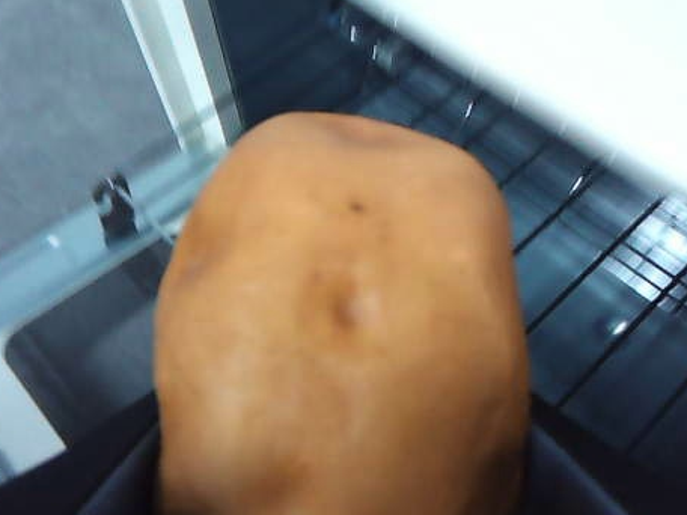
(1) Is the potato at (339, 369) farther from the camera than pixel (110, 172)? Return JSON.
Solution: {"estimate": false}
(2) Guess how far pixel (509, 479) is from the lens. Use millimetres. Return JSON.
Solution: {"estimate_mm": 99}
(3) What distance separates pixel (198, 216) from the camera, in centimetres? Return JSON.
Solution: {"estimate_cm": 10.3}
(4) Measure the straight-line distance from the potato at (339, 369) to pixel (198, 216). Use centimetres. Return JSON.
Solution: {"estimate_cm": 3.5}
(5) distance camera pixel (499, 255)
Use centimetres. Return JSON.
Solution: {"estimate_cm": 9.8}
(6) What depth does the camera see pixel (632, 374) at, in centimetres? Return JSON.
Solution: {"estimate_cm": 28.6}
